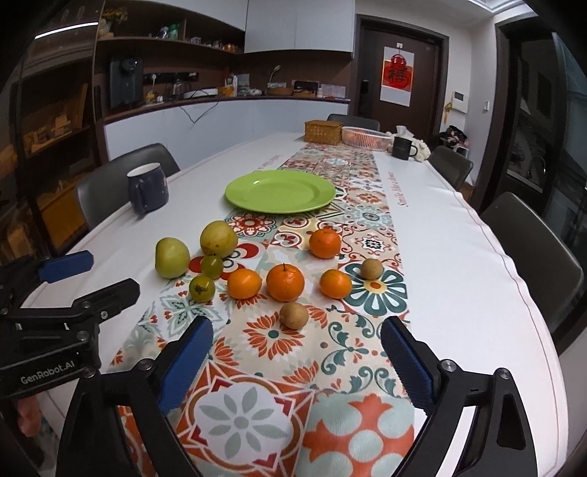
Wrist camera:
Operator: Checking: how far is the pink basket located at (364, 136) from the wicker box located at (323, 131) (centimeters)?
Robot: roughly 18.9 cm
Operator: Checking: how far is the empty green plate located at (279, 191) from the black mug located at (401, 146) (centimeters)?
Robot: roughly 70.2 cm
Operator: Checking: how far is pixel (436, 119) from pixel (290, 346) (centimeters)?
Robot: roughly 249.7 cm
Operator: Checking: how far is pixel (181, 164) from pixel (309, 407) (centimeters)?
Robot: roughly 139.0 cm
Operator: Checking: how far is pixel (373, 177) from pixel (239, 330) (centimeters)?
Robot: roughly 55.2 cm
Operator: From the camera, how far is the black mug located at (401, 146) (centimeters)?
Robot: roughly 83.1 cm
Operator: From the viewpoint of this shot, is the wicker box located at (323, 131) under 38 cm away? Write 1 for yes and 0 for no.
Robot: 0
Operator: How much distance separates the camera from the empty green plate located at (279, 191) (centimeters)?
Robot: roughly 45.5 cm
